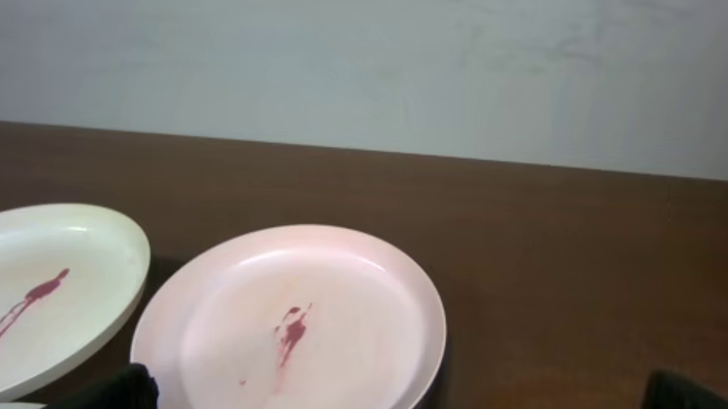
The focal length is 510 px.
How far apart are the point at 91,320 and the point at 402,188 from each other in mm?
316

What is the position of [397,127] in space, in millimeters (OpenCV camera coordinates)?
(42, -94, 624)

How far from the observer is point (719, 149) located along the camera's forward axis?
0.570 meters

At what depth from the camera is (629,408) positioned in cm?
29.6

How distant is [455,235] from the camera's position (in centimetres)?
46.6

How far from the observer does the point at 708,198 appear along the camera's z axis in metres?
0.542

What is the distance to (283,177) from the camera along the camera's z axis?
56.7cm

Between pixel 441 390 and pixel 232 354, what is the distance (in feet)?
0.428

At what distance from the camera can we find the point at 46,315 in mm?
349

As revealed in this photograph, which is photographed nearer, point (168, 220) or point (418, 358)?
point (418, 358)

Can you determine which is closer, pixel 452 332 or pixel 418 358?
pixel 418 358

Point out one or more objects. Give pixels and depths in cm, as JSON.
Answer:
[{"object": "pink plate", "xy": [291, 342], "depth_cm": 32.7}]

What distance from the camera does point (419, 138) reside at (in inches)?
24.67

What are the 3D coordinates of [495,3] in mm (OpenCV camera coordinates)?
(142, -217, 542)

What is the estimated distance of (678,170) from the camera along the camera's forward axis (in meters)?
0.590

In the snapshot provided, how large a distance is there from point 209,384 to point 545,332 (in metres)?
0.226

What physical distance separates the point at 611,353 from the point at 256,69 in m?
0.486

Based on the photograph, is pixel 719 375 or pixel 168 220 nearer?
pixel 719 375
